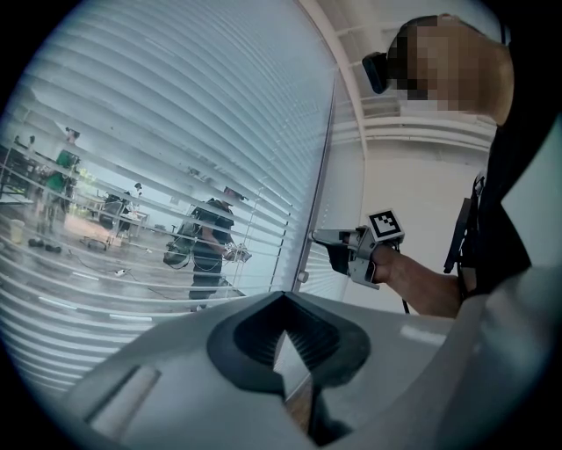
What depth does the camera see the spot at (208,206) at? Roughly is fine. It's 17 centimeters away.
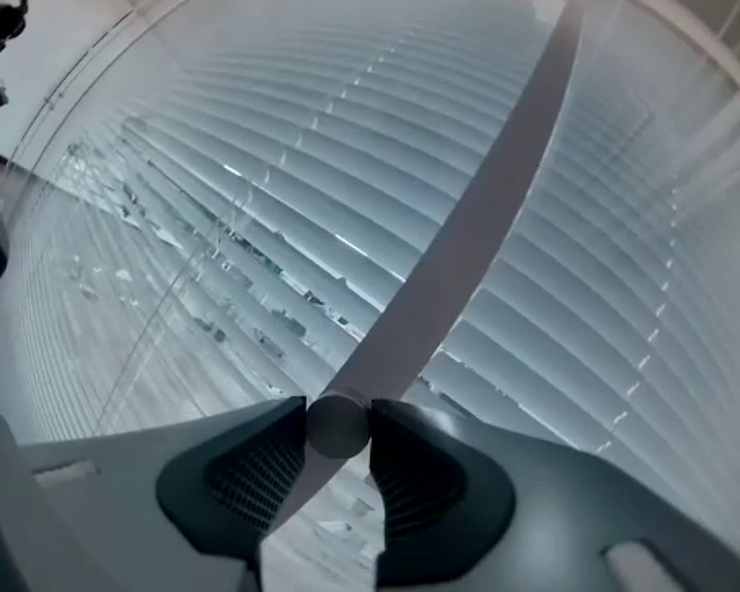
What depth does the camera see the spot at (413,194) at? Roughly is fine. It's 17 centimeters away.
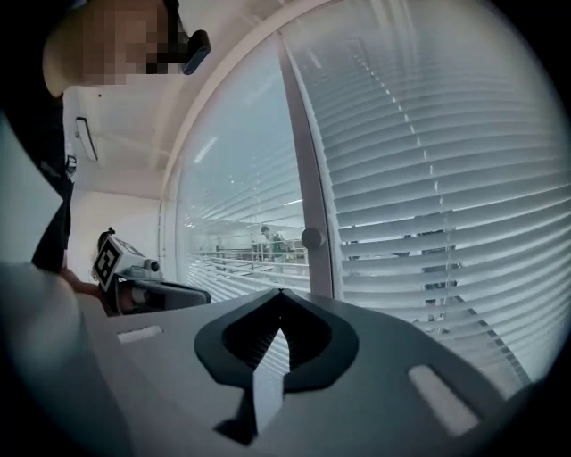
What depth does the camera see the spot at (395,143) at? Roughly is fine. It's 16 centimeters away.
